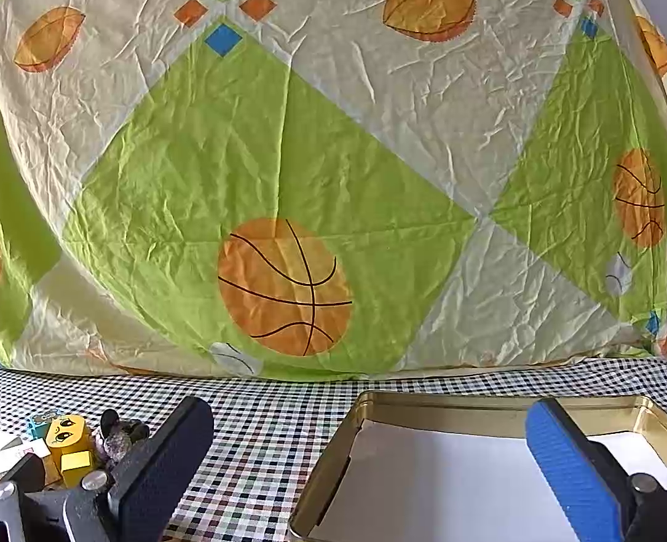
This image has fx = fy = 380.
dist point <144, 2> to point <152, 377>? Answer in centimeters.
52.5 cm
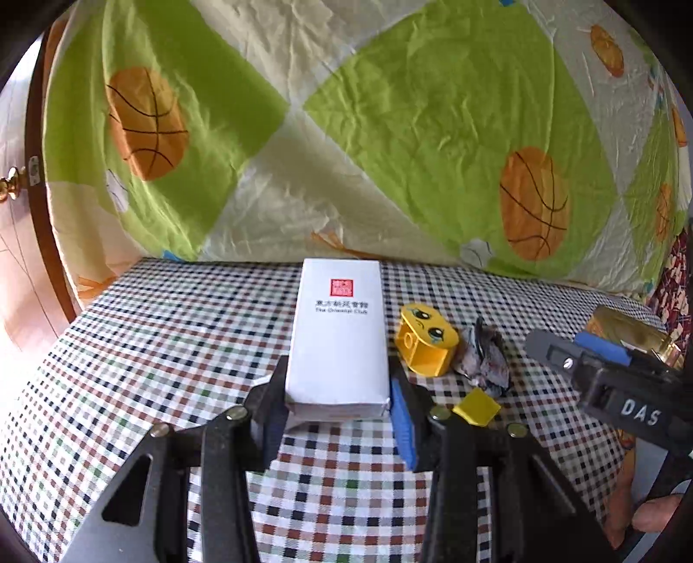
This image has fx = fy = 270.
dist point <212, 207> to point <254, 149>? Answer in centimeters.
8.6 cm
